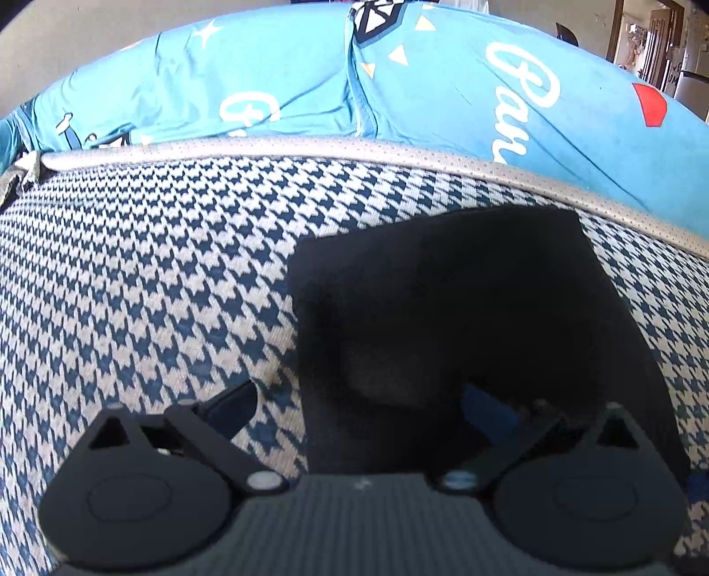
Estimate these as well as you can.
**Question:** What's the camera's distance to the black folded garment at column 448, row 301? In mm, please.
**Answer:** It's about 151 mm away.

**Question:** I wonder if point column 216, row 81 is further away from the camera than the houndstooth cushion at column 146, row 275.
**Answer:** Yes.

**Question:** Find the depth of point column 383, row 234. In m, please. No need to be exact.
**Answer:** Roughly 0.17 m from the viewpoint.

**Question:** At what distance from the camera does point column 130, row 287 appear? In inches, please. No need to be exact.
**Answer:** I'd estimate 8 in.

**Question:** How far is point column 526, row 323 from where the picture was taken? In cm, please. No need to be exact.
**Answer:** It's roughly 14 cm from the lens.

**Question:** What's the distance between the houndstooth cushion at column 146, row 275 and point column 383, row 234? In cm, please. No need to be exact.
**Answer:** Roughly 18 cm in a straight line.

